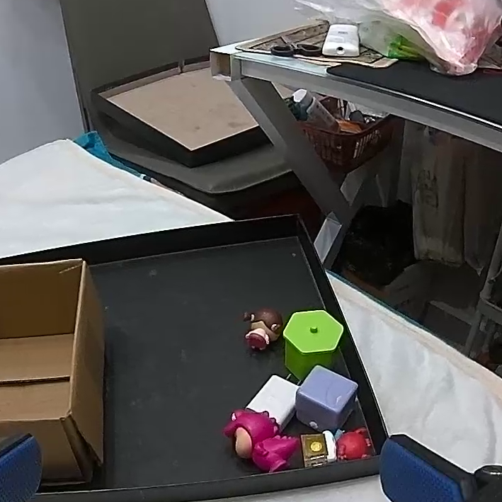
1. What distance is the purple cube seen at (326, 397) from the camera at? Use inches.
16.8 inches.
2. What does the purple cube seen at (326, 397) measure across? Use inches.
1.9 inches.
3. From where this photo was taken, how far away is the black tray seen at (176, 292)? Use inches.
23.6 inches.
